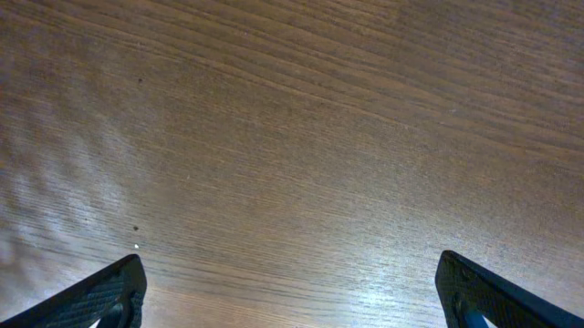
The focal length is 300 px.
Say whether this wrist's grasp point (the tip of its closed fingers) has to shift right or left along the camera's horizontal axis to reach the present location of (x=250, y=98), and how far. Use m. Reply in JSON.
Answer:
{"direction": "left", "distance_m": 0.024}

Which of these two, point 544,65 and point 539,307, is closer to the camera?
point 539,307

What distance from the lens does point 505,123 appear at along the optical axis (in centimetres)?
18.0

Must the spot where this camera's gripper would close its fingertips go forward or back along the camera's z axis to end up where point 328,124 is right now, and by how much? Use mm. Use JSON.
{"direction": "forward", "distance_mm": 87}

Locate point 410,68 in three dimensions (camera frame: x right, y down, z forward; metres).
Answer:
(0.068, -0.055, 0.169)

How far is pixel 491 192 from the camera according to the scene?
0.197 m

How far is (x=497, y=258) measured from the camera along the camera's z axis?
21.7 cm

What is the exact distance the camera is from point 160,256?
224mm

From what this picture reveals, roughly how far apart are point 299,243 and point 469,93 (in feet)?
0.482

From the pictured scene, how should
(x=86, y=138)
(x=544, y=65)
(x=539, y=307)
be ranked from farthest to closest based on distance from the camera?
(x=86, y=138) > (x=544, y=65) > (x=539, y=307)

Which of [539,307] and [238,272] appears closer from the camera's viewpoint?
[539,307]

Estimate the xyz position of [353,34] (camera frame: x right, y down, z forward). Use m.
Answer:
(0.034, -0.072, 0.163)

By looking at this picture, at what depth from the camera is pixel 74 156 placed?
0.195 meters

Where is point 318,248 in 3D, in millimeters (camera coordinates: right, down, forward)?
(20, 61, 217)

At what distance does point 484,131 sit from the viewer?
0.182 meters

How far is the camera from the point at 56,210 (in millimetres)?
211

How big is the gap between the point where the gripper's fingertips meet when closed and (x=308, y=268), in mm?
138

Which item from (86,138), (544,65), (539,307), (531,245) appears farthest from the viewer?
(531,245)

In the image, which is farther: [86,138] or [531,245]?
[531,245]

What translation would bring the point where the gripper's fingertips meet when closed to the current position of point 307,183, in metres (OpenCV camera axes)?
(0.011, -0.021, 0.103)

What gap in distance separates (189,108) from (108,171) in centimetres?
7.5

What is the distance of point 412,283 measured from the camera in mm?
228

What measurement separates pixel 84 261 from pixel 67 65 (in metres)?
0.149

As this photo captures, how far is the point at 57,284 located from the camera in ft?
0.780

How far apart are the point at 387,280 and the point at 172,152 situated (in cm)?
18.3

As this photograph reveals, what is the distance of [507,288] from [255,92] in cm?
14.8

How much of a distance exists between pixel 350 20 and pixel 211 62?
8.2 cm
